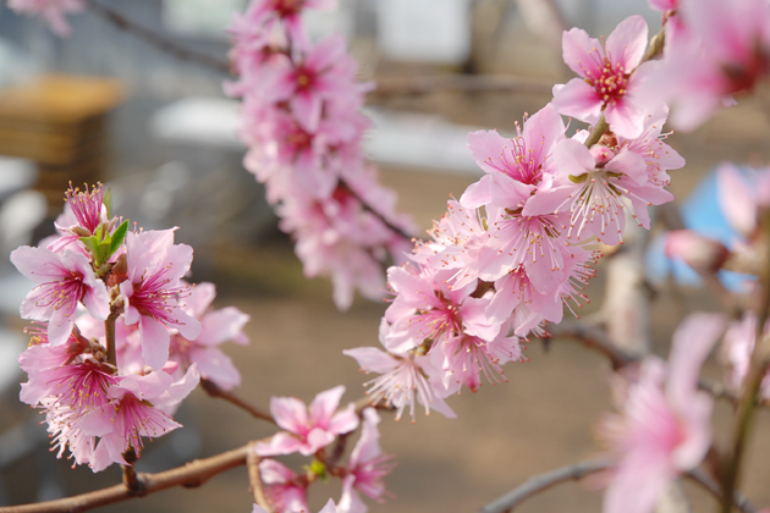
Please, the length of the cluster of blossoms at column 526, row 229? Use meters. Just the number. 0.140
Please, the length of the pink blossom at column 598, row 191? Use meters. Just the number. 0.041
